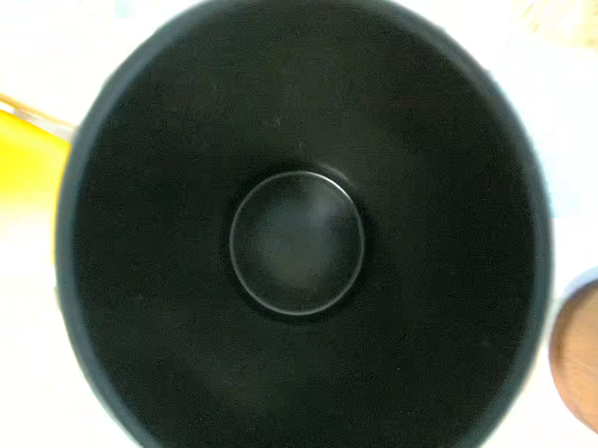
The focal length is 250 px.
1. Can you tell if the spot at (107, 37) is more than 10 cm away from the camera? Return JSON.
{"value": true}
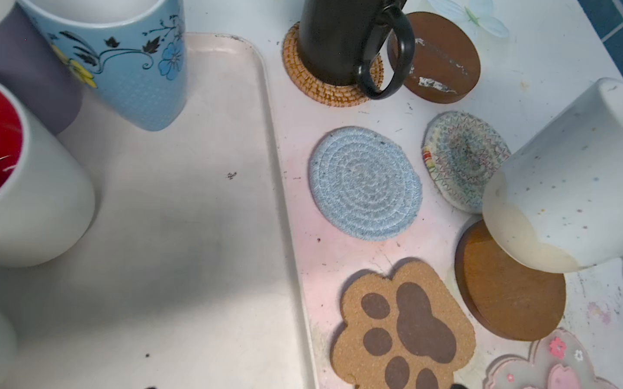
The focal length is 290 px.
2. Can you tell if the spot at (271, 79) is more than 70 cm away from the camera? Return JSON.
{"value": false}
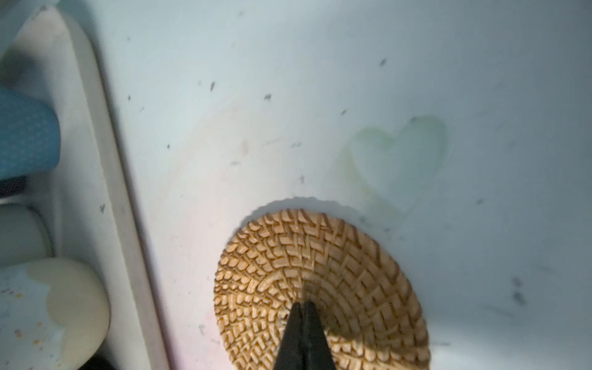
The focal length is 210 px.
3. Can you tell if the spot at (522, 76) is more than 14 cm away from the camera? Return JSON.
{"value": false}
